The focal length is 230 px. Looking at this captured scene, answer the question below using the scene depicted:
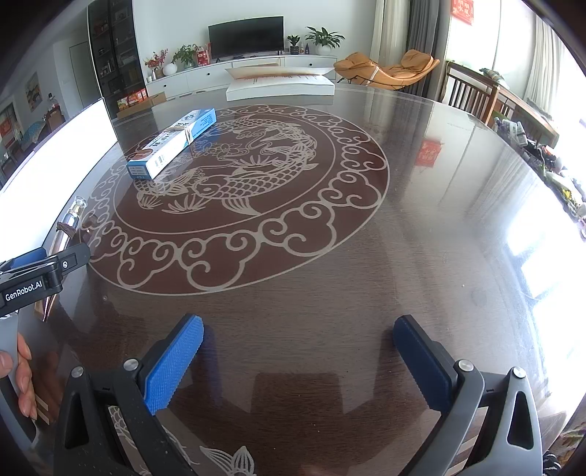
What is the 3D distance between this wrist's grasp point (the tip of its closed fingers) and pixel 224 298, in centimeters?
4.5

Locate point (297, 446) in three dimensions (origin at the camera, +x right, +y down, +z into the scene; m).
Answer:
(0.001, 0.097, 0.081)

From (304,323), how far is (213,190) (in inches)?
5.47

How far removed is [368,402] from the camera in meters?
0.094

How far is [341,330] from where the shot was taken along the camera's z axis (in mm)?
118

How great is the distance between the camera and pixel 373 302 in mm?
128

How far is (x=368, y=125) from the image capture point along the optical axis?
275 mm

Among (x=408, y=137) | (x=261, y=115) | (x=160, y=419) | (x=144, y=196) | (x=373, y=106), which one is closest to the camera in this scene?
(x=160, y=419)

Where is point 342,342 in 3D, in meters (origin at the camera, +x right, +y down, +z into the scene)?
(0.025, 0.049, 0.114)

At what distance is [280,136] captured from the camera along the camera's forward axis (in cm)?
24.7

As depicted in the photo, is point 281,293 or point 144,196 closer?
point 281,293

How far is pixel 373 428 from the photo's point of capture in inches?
3.35

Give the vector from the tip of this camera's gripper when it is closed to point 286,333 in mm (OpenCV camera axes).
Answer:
(-6, 8, -11)

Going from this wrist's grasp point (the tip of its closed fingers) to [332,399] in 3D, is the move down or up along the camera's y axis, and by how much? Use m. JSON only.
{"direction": "down", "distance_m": 0.039}

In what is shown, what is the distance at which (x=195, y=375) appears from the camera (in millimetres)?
102

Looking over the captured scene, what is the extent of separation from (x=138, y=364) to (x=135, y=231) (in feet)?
0.465

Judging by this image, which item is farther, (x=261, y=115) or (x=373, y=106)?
(x=373, y=106)

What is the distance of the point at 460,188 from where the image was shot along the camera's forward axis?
0.199 m

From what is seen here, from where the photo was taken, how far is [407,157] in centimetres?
22.7

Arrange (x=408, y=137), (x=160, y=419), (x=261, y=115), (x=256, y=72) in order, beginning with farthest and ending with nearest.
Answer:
(x=256, y=72), (x=261, y=115), (x=408, y=137), (x=160, y=419)

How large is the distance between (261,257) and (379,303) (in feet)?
0.263

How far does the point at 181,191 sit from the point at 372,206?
0.173 m

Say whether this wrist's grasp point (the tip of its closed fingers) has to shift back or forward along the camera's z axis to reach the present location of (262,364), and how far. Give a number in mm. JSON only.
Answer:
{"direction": "back", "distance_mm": 21}

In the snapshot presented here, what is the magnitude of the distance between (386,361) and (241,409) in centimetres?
8.2

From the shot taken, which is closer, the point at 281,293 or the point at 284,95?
the point at 281,293

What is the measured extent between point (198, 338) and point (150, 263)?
0.077 m

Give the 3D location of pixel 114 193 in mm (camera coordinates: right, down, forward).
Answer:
(-216, -70, 197)
